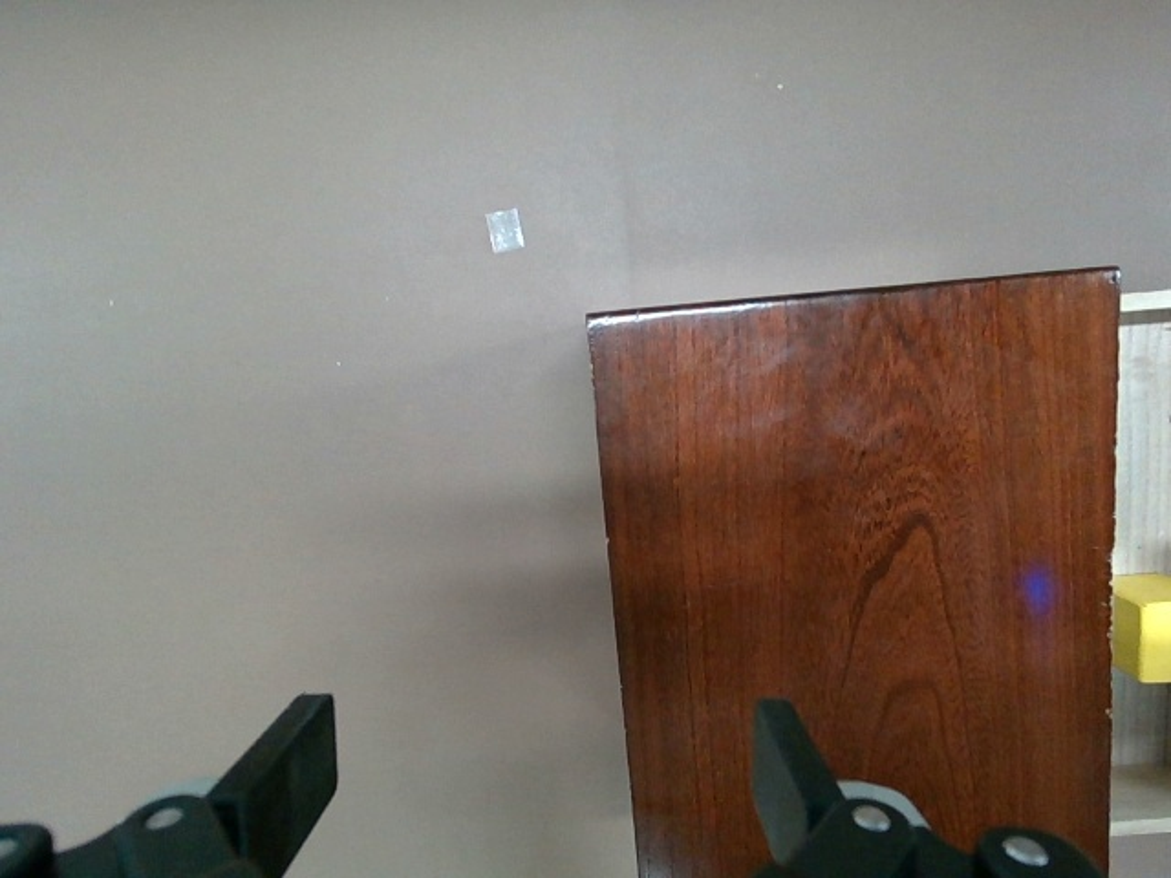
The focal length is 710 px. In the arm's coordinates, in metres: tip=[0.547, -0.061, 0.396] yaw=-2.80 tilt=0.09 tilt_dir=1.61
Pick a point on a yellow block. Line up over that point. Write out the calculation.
Yellow block: pixel (1144, 626)
Going straight down, the gripper lands at: (592, 435)
Gap right in the image: about 0.324 m
Gap up in the image: about -0.091 m
Image right, in the arm's axes = (cos(yaw), sin(yaw)) = (cos(-2.80), sin(-2.80)) = (-0.942, -0.335)
Image up, in the arm's axes = (-sin(yaw), cos(yaw)) = (0.335, -0.942)
Move = gap right * image right + gap up * image up = 0.324 * (-0.942, -0.335) + (-0.091) * (0.335, -0.942) = (-0.336, -0.023) m
Goal = tip + move = (0.547, -0.061) + (-0.336, -0.023) = (0.211, -0.084) m
Distance to move = sqrt((-0.336)^2 + (-0.023)^2) = 0.337 m
Lined up before the move (within 0.02 m)? 0.337 >= 0.02, so no
